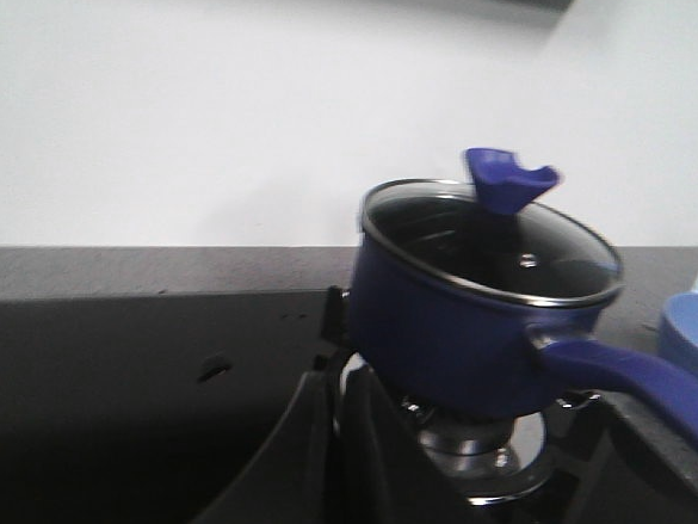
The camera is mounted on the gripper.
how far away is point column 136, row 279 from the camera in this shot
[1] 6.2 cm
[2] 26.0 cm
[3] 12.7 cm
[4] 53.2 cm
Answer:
[4]
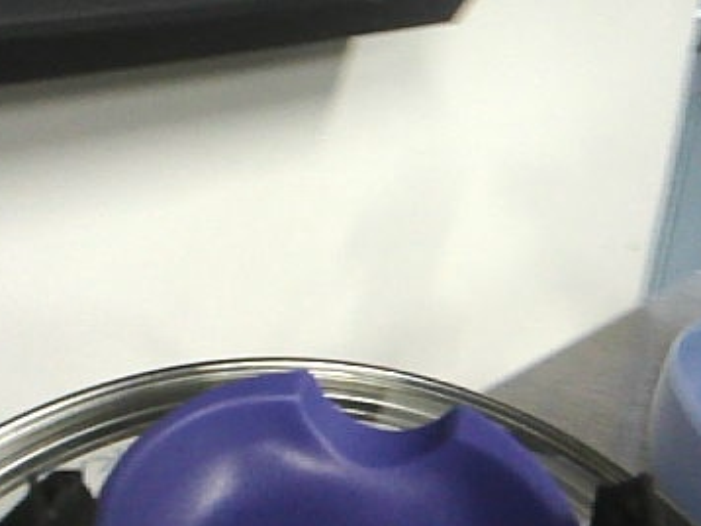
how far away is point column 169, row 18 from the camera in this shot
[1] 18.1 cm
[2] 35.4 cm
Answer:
[2]
